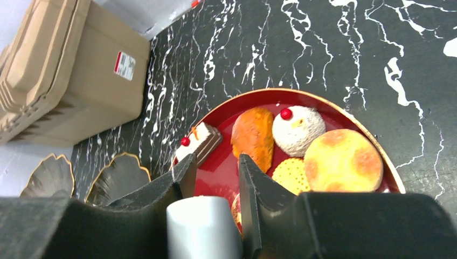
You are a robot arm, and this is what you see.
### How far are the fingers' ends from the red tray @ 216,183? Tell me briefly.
Distance from the fingertips to the red tray @ 216,183: 7.2 in.

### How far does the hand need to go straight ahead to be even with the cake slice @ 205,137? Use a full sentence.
Only counting the approach direction, the cake slice @ 205,137 is forward of the fingertip plane by 4.4 in.

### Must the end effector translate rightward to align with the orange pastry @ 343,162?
yes

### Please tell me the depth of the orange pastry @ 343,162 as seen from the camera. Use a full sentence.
The camera is separated from the orange pastry @ 343,162 by 7.8 in.

